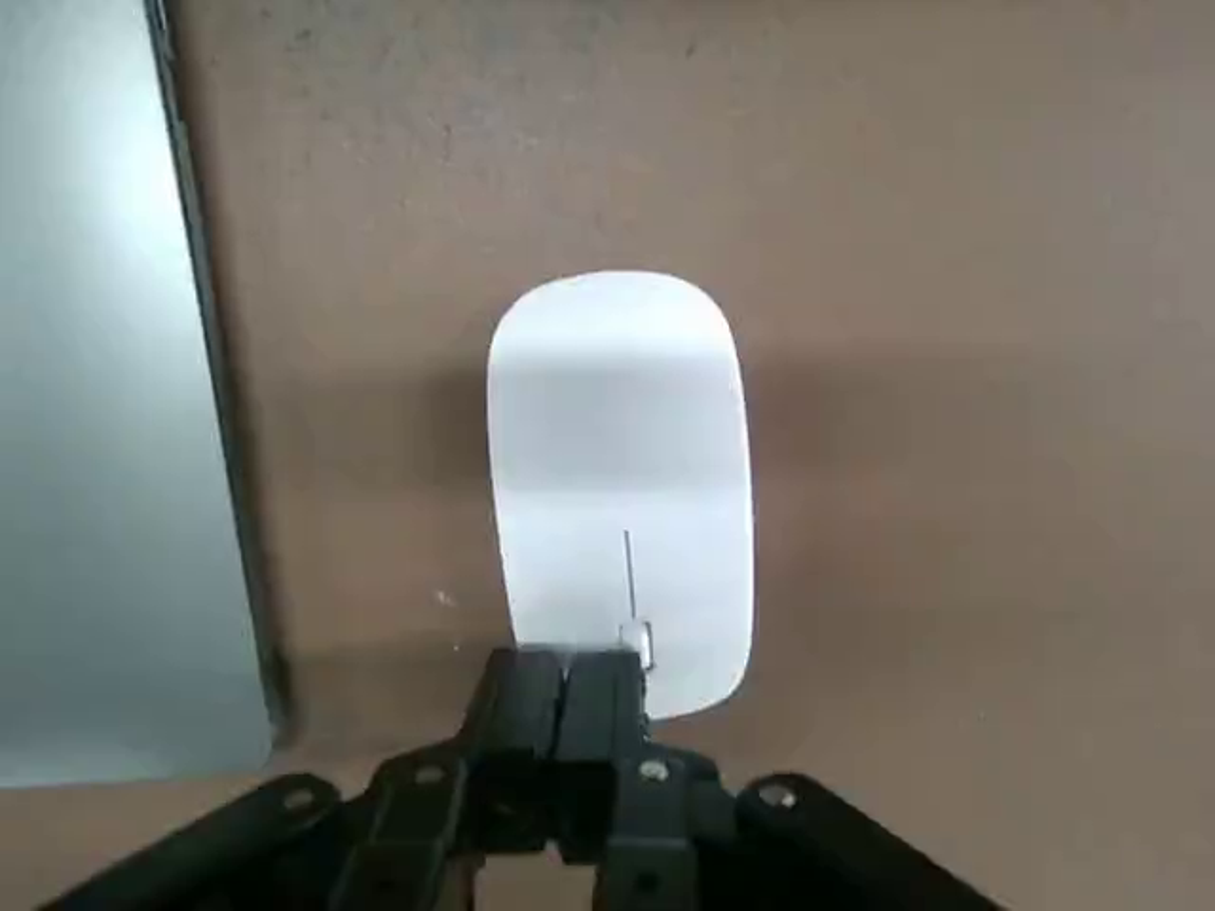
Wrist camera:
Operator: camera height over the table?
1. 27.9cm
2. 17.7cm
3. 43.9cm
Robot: 2. 17.7cm
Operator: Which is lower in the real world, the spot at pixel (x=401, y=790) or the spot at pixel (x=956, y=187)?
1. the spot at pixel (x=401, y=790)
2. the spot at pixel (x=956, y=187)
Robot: 2. the spot at pixel (x=956, y=187)
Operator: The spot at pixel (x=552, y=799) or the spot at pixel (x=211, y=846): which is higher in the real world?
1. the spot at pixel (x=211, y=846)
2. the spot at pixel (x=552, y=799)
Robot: 1. the spot at pixel (x=211, y=846)
